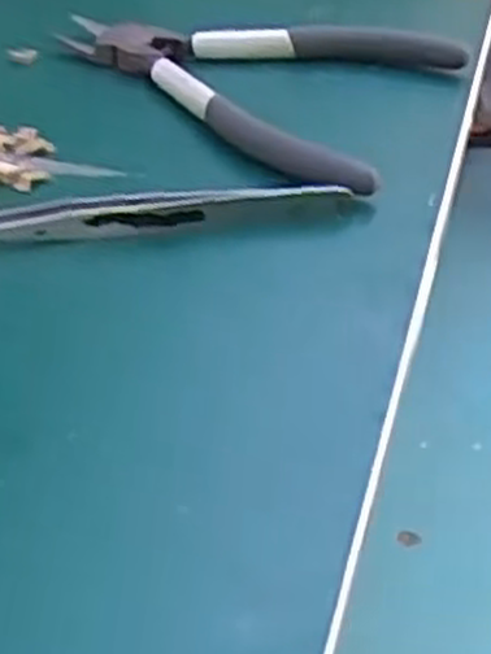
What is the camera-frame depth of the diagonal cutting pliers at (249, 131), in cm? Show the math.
Edges: (74, 16), (462, 71)
Real size parallel to the image plane ≈ 14.6 cm
Apparent size = √((462 − 74)² + (71 − 16)²) = 392 px
Focal length ≈ 1010 px
Depth = focal length × real size / apparent size = 1010 × 14.6 / 392 = 37.6 cm
